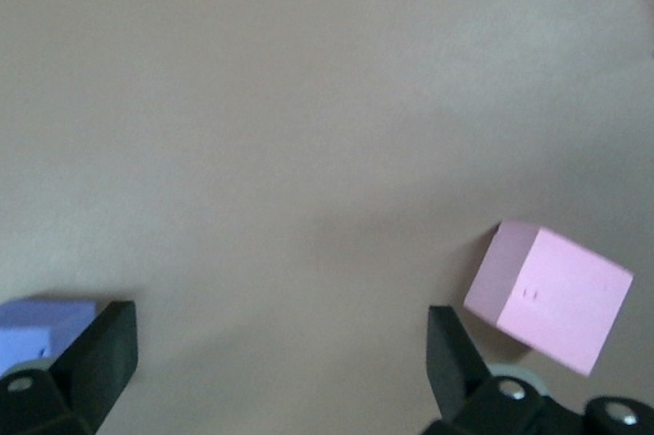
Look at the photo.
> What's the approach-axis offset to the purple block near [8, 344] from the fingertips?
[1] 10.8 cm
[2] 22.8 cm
1
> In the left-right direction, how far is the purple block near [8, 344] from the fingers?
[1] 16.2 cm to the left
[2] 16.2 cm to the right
1
